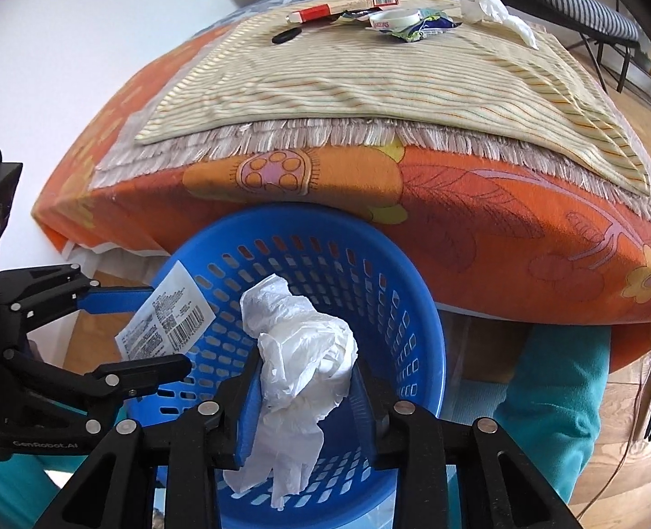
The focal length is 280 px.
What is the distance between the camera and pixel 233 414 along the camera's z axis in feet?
0.233

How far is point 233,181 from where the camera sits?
177 mm

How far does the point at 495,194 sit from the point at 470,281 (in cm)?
9.7

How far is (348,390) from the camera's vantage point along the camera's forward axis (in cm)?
10.1

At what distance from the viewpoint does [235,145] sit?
19.3cm

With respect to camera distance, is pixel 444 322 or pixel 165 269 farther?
pixel 444 322

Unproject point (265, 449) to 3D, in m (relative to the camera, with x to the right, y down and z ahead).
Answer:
(-0.025, 0.081, 0.101)

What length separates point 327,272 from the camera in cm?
29.0

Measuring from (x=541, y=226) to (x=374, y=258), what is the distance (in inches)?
4.63

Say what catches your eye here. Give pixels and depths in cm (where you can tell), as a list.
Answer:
- crumpled white tissue (303,358): 9.2 cm
- black ring (286,36)
- striped fringed blanket (357,85): 18.9 cm
- blue perforated basket (408,308): 18.4 cm
- teal-clothed leg (553,398)
- red-and-white packet (344,5)

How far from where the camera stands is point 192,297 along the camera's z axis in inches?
6.19

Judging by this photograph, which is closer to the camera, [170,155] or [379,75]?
[379,75]

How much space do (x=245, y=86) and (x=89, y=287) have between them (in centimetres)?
22.4

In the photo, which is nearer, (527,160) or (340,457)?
(527,160)

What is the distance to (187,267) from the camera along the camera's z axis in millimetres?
235

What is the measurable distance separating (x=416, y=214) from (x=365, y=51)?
0.190 meters

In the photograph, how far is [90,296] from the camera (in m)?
0.131

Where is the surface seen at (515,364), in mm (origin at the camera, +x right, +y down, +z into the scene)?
(286, 142, 328)
